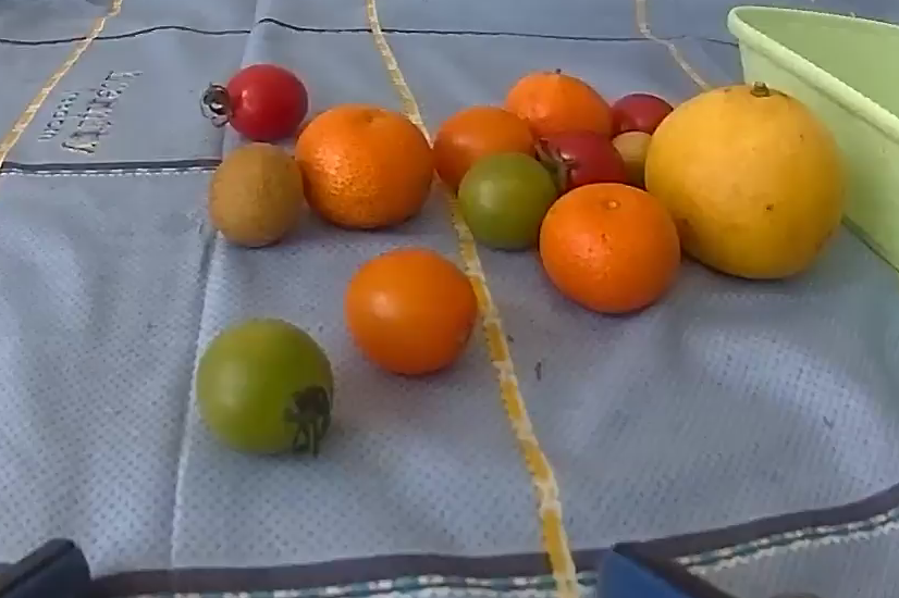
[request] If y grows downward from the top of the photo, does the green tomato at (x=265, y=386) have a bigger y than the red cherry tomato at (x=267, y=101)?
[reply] yes
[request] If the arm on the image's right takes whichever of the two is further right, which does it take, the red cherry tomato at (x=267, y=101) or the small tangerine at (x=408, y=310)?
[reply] the small tangerine
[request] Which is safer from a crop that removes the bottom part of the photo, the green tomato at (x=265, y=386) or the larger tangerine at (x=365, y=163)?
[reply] the larger tangerine
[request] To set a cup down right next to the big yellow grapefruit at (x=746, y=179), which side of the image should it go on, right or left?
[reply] right
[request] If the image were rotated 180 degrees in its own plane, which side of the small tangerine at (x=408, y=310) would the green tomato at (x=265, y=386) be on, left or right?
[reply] right
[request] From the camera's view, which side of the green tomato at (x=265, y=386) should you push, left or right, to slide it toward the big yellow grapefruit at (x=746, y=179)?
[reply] left
